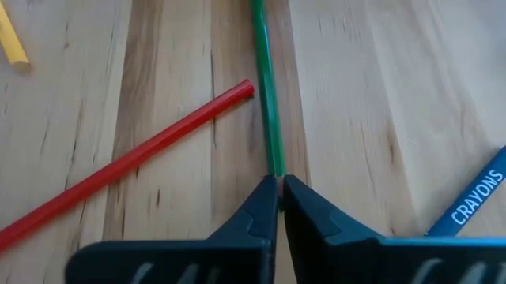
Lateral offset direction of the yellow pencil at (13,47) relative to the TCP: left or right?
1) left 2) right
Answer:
1)
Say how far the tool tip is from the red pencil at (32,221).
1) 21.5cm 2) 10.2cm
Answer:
2)
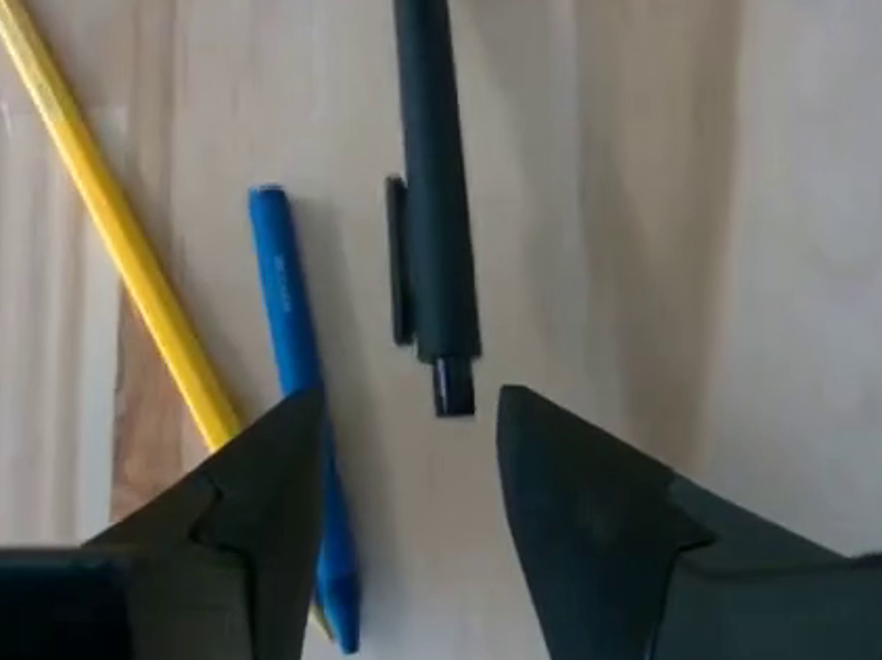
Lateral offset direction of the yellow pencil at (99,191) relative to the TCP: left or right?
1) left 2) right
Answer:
1)
